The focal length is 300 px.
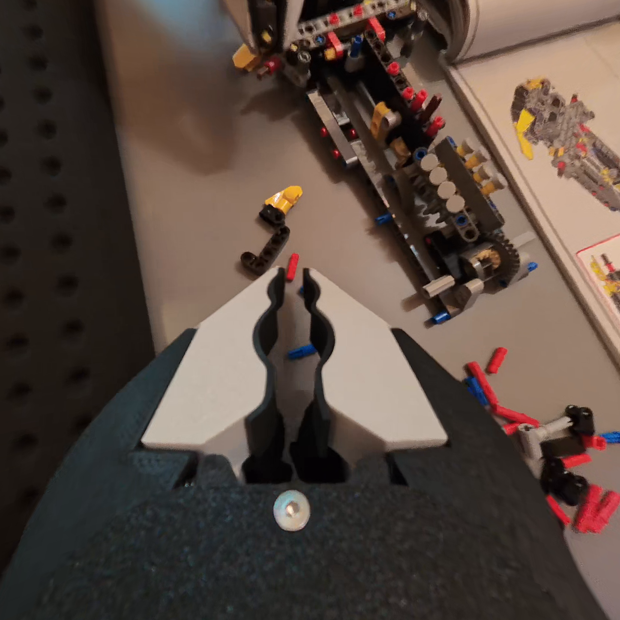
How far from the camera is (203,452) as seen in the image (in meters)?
0.063

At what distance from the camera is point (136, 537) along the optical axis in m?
0.046

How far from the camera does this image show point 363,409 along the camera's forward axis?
7.2 cm

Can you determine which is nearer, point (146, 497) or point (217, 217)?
point (146, 497)

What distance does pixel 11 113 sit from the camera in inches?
5.82

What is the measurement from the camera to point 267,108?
0.191m

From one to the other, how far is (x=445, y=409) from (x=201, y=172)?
17.8 cm

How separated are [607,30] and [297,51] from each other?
245 millimetres

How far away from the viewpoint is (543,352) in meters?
0.180

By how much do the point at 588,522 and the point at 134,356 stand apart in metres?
0.238

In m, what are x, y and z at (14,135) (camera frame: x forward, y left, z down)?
(0.146, 0.152, -0.090)

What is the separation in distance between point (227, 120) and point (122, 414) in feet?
0.612

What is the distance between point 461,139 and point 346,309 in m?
0.173

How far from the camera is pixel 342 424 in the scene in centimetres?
6.9

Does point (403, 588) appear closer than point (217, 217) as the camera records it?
Yes

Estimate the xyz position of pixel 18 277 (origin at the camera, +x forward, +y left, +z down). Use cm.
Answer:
(13.4, 13.6, -1.5)

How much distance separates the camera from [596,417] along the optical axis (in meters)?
0.176

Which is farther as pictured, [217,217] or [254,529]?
[217,217]

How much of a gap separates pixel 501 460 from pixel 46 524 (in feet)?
0.275

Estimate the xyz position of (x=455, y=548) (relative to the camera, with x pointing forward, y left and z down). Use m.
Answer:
(0.047, -0.022, 0.036)

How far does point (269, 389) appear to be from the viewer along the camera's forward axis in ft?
0.249
